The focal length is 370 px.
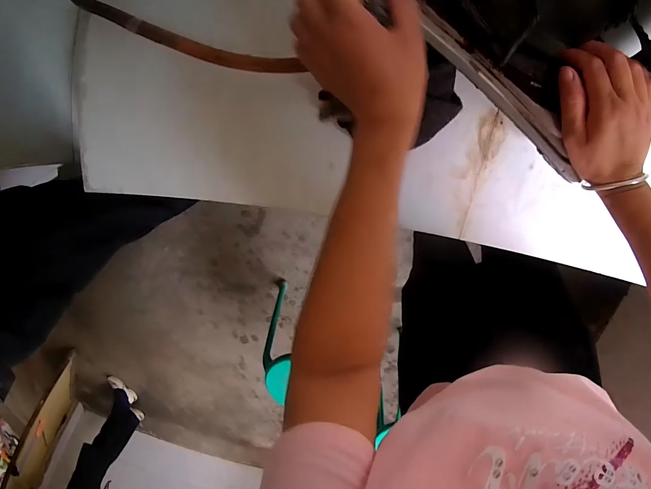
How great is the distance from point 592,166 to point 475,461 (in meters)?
0.241

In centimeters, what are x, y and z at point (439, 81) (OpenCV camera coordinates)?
(10.4, -17.2, 34.9)

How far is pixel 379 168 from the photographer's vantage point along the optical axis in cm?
25.3

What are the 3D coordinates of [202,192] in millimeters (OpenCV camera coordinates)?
(-170, -74, 488)

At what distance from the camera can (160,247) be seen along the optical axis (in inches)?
57.79

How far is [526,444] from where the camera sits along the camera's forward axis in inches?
7.05

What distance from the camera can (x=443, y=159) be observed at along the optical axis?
0.405 metres

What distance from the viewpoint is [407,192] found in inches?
17.04

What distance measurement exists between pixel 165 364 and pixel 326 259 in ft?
7.042

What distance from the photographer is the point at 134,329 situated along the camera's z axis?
7.102ft

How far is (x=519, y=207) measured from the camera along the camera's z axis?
40.4 centimetres

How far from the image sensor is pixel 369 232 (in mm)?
263

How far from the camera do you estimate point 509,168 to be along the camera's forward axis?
391 millimetres

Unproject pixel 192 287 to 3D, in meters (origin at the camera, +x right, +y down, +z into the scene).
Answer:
(-0.607, 0.161, 1.608)
